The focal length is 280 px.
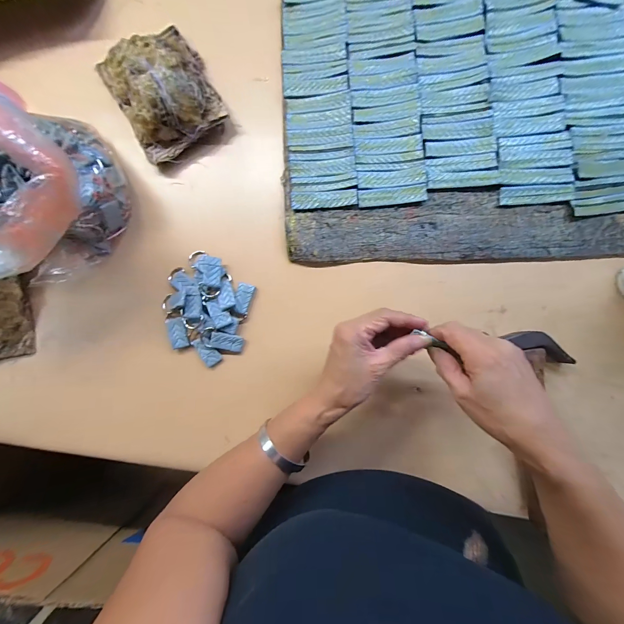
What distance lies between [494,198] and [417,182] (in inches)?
3.49

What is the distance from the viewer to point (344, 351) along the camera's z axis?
0.245 m

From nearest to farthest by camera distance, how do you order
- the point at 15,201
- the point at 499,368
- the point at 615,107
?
the point at 499,368 < the point at 15,201 < the point at 615,107

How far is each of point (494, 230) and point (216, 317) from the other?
1.092 ft

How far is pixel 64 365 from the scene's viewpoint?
0.373 meters

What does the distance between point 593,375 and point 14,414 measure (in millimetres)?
690

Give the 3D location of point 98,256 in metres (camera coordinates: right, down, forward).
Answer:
(-0.266, -0.069, 0.354)

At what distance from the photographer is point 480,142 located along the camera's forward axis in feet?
1.063

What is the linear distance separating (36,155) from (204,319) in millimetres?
197

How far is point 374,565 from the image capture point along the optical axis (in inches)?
7.72

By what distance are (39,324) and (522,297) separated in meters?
0.592

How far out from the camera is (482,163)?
1.055 feet

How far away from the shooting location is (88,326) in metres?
0.368

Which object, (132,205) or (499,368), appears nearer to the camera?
(499,368)

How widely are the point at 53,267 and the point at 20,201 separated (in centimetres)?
11.4

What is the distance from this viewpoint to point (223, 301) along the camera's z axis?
1.100 feet

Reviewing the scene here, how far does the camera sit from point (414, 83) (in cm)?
33.0

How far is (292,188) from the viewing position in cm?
33.5

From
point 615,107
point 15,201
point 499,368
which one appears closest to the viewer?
point 499,368

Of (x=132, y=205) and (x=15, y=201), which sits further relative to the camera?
(x=132, y=205)

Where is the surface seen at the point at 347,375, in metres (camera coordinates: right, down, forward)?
(0.030, 0.054, 0.242)

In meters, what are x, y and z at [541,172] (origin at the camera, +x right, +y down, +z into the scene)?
(0.255, -0.155, 0.316)

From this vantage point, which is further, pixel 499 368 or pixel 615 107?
pixel 615 107
